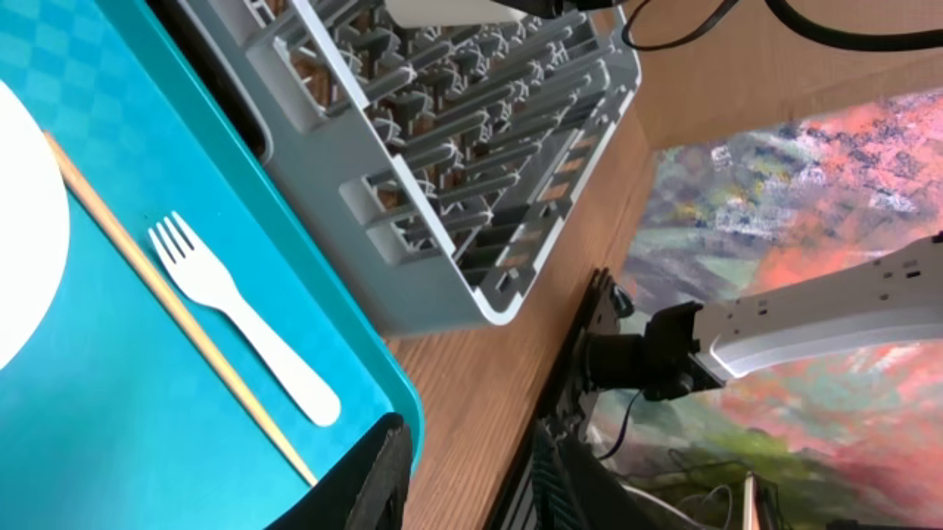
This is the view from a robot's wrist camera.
- Please tell me the depth of the plate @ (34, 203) as seen from the camera. Reply in plain English.
- Somewhere near 8.1 in.
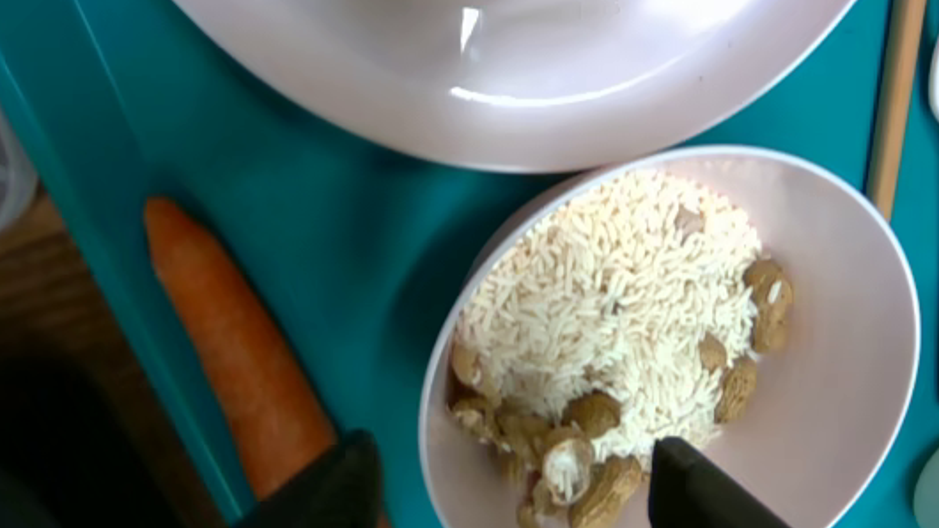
- Please tell me the depth of the carrot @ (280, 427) as seen from the camera. Reply in plain English.
- Somewhere near 5.5 in.
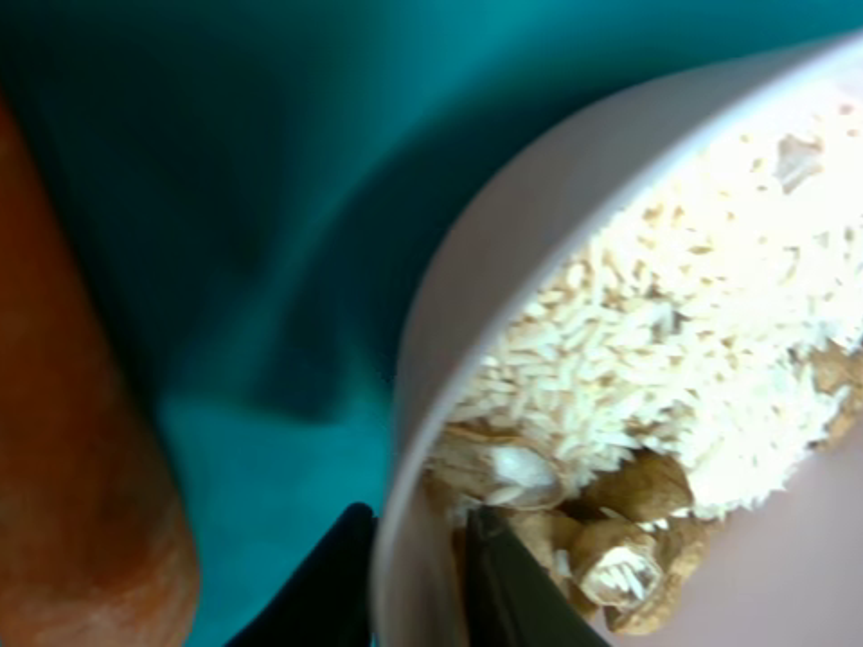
- Please tell me the depth of the rice @ (651, 351) as seen from the camera. Reply in plain English.
- Somewhere near 4.0 in.
